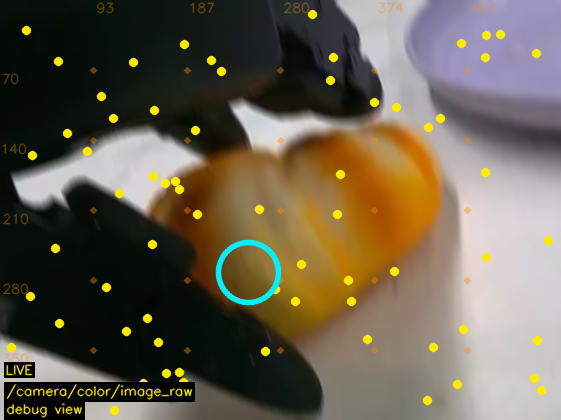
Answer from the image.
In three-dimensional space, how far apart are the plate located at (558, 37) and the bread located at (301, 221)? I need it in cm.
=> 17.3cm
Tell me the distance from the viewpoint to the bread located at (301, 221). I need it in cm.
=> 13.1cm
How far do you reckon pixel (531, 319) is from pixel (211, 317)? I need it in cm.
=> 8.4cm
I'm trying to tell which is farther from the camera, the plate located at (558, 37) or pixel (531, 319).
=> the plate located at (558, 37)
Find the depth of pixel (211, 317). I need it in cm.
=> 9.7cm
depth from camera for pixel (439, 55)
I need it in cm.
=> 23.4cm
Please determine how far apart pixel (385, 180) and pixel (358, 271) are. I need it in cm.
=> 2.8cm
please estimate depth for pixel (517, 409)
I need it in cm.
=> 10.8cm
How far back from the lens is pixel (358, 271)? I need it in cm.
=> 13.7cm
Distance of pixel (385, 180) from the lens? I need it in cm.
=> 13.9cm
